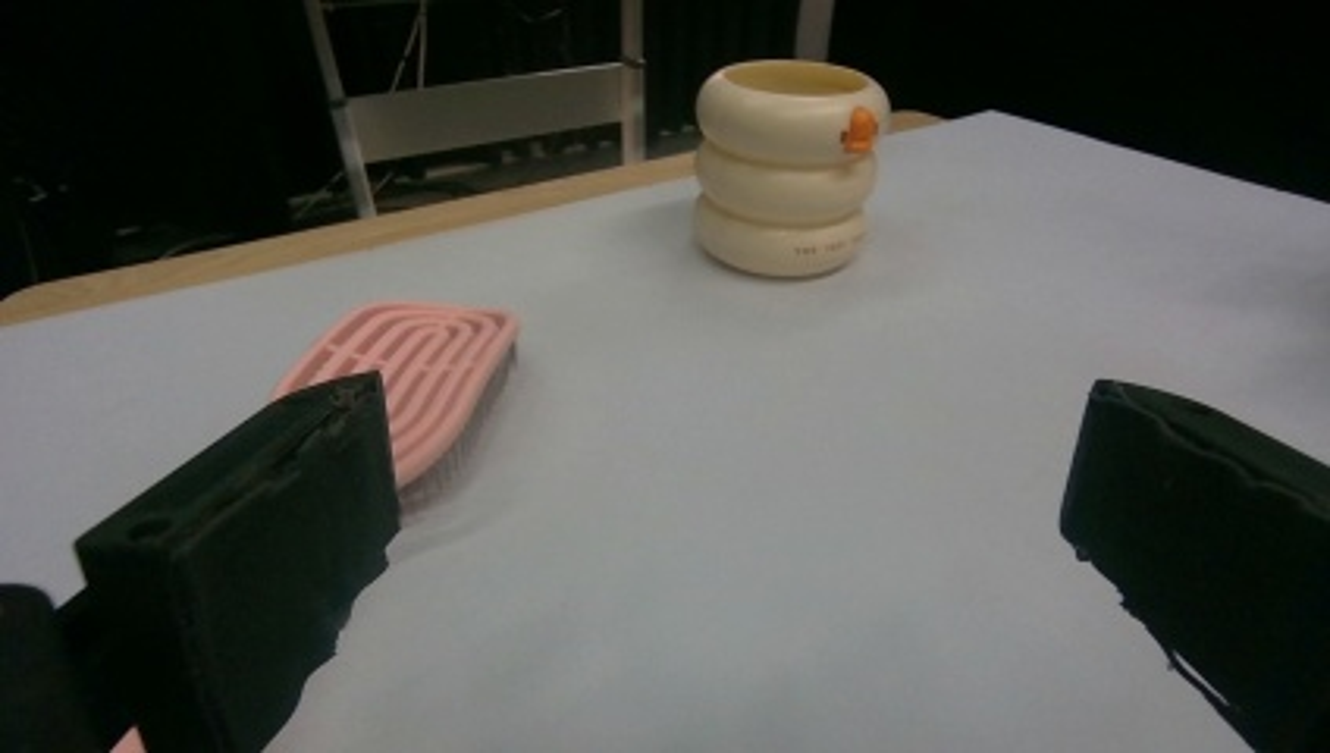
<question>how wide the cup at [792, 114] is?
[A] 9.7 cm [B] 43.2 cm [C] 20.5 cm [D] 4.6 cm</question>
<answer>[A]</answer>
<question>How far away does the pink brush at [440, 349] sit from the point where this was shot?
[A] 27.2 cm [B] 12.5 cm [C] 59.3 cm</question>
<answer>[A]</answer>
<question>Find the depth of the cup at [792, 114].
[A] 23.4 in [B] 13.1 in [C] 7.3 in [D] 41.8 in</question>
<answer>[B]</answer>
